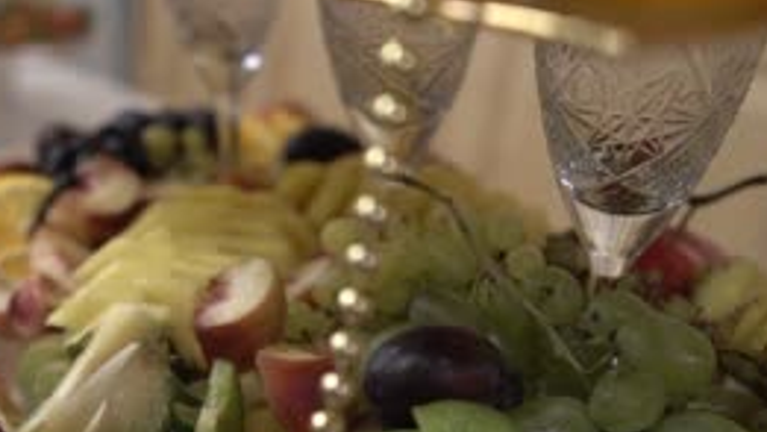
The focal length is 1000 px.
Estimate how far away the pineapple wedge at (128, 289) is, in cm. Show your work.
Edge pixels: (49, 320), (204, 355)
Real size ≈ 9.0 cm
Size in pixels = sqrt((204 - 49)^2 + (355 - 320)^2) = 159 px
Depth = focal length * real size / size in pixels = 1000 * 9.0 / 159 = 56.6 cm
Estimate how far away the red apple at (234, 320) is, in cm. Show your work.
Edge pixels: (243, 261), (243, 368)
Real size ≈ 5.6 cm
Size in pixels = 368 - 261 = 107 px
Depth = focal length * real size / size in pixels = 1000 * 5.6 / 107 = 52.3 cm
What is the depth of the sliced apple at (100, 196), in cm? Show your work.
Edge pixels: (124, 163), (73, 238)
Real size ≈ 6.6 cm
Size in pixels = sqrt((124 - 73)^2 + (238 - 163)^2) = 91 px
Depth = focal length * real size / size in pixels = 1000 * 6.6 / 91 = 72.5 cm
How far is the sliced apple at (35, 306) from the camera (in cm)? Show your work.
Edge pixels: (45, 278), (17, 336)
Real size ≈ 4.1 cm
Size in pixels = sqrt((45 - 17)^2 + (336 - 278)^2) = 64 px
Depth = focal length * real size / size in pixels = 1000 * 4.1 / 64 = 64.1 cm
